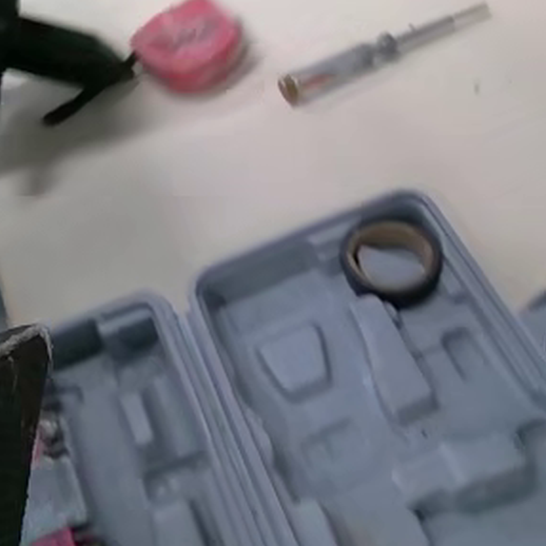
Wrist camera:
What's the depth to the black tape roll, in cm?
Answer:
~34.7 cm
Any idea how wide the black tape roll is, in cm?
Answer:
~4.5 cm
